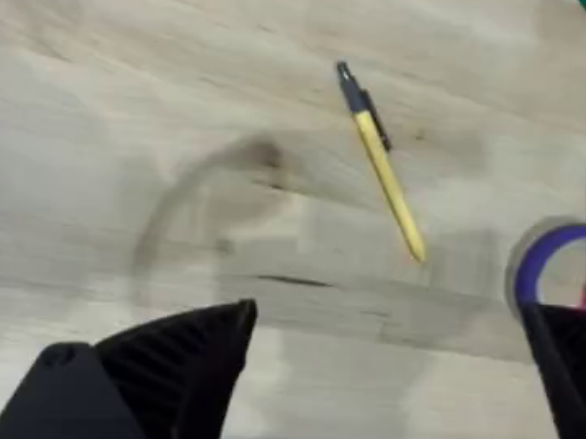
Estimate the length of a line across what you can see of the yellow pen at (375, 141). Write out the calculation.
Physical span ~ 14.4 cm
Edge pixels: (343, 62), (424, 259)
Span in pixels = sqrt((424 - 343)**2 + (259 - 62)**2) = 213 px
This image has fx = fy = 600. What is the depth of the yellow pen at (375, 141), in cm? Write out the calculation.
Depth = focal length * physical span / span in pixels = 600 * 14.4 / 213 = 40.6 cm
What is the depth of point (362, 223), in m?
0.41
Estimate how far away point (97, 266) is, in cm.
36.7
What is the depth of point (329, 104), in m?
0.40
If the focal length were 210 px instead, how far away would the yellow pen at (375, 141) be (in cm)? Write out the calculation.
Depth = focal length * physical span / span in pixels = 210 * 14.4 / 213 = 14.2 cm
